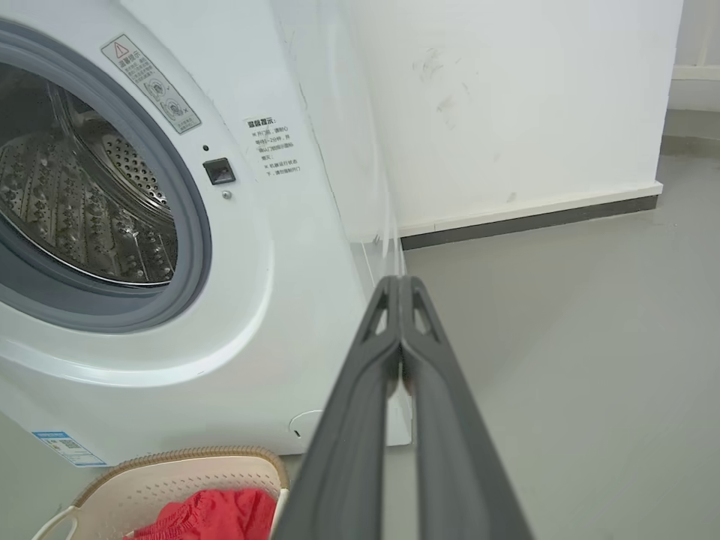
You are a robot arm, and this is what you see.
Q: How far from the camera would you say the surface at (193,469) is, in cm?
A: 52.6cm
Q: Which is at less depth: the surface at (298,85) or the surface at (13,260)?
A: The surface at (298,85)
Q: Which sits closer to the camera, the surface at (28,364) or the surface at (99,457), in this frame?
A: The surface at (28,364)
